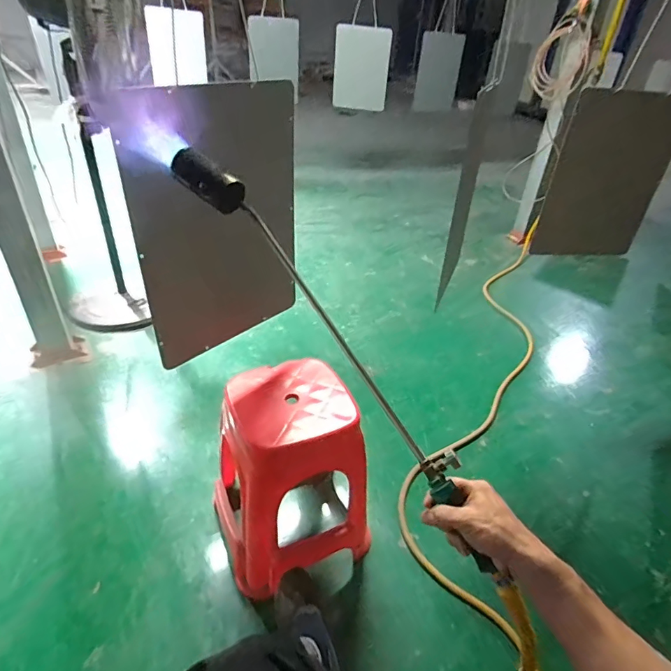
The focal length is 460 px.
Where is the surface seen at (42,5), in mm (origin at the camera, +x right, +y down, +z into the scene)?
(-938, -1059, 1536)

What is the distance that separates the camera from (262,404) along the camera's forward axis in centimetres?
105.5

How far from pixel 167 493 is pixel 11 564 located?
15.32 inches

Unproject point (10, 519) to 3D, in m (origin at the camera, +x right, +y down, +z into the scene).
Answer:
(-0.885, 0.503, 1.254)

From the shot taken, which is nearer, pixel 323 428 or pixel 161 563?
pixel 323 428

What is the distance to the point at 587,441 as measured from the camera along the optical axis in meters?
1.579

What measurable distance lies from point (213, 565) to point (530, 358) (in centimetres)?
143.8

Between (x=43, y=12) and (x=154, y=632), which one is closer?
(x=154, y=632)

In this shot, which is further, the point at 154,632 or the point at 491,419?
the point at 491,419

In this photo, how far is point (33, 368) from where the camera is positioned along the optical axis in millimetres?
1765

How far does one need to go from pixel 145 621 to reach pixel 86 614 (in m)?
0.138

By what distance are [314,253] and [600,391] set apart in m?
1.557

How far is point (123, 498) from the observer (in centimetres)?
133.0

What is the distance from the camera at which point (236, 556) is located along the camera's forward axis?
110.1 cm

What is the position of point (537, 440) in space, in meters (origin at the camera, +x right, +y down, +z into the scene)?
(0.692, 0.360, 1.532)

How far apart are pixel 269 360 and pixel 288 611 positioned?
104.6cm

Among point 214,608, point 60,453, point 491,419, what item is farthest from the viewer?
point 491,419

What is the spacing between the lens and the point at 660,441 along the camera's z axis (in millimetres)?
1570

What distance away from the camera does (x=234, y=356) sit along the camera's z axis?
1.903 m

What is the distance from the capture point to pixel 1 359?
1.787 m

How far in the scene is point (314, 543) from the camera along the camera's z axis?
3.569ft

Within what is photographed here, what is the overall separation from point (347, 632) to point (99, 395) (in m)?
1.194

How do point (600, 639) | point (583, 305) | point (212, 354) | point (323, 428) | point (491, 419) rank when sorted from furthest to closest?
point (583, 305) → point (212, 354) → point (491, 419) → point (323, 428) → point (600, 639)
